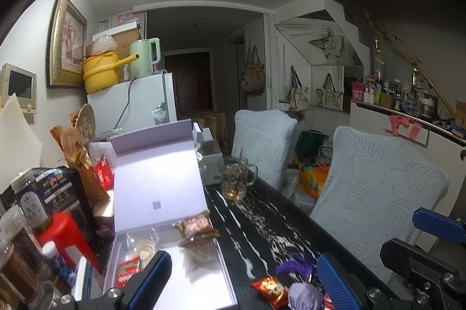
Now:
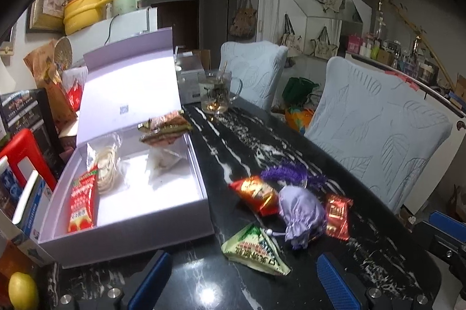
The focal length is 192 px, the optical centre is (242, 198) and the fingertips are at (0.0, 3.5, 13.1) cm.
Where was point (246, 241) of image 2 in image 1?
out of view
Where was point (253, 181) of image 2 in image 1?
[269, 281]
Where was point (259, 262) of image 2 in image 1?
out of view
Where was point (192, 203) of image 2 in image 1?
[226, 307]
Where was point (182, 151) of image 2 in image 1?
[212, 252]
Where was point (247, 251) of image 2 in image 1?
out of view
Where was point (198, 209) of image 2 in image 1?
out of view
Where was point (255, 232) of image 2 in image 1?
out of view
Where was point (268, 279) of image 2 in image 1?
out of view
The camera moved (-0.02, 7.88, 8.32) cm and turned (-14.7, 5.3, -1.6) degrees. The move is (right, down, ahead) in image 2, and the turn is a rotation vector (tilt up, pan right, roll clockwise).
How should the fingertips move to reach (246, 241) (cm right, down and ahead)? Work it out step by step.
Match in image 1: out of view, so can't triangulate
Depth: about 18.8 cm
Right of the camera = (x - centre x) * depth / focal length = (246 - 242) * 18.8 / 192 = 0.4 cm
Down from the camera = (y - centre y) * depth / focal length = (241 - 198) * 18.8 / 192 = 4.2 cm
Offset = (right, down, depth) - fingertips = (0.4, 4.2, 18.8) - (0.0, 3.5, 13.1) = (0.4, 0.7, 5.7) cm
Would closing now pinch that exact spot? no
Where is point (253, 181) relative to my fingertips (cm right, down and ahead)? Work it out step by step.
Match in image 1: (269, 281)
Lens distortion: too large to triangulate
Depth: about 23.4 cm
Right of the camera = (x - centre x) * depth / focal length = (253 - 242) * 23.4 / 192 = 1.3 cm
Down from the camera = (y - centre y) * depth / focal length = (181 - 198) * 23.4 / 192 = -2.1 cm
Offset = (right, down, depth) - fingertips = (1.3, -2.1, 23.4) - (0.0, 3.5, 13.1) = (1.3, -5.6, 10.3) cm
Would closing now pinch that exact spot? no
